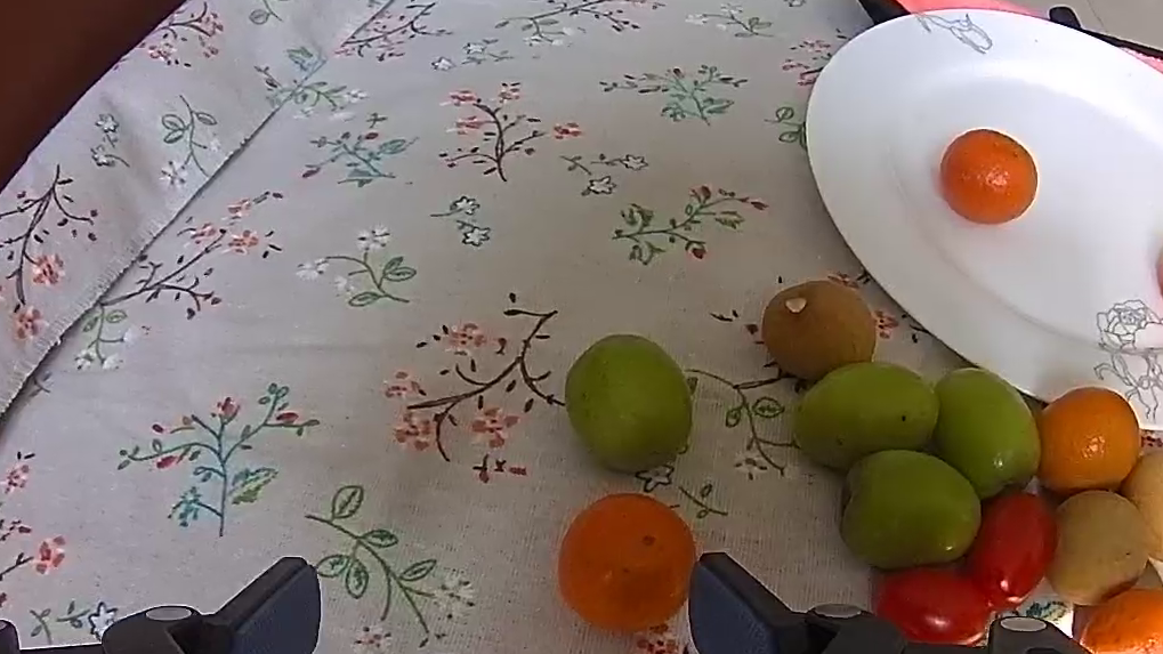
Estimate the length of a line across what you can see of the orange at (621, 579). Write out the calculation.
Actual size ≈ 3.0 cm
Edge pixels: (611, 629), (640, 494)
Size in the image = √((640 − 611)² + (629 − 494)²) = 138 px
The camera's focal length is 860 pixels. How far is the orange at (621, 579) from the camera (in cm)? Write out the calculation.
Distance = focal length × actual size / size in the image = 860 × 3.0 / 138 = 18.7 cm
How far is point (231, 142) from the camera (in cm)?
31.1
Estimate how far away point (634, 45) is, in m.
0.35
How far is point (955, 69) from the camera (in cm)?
29.7
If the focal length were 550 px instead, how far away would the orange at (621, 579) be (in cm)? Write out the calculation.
Distance = focal length × actual size / size in the image = 550 × 3.0 / 138 = 12.0 cm
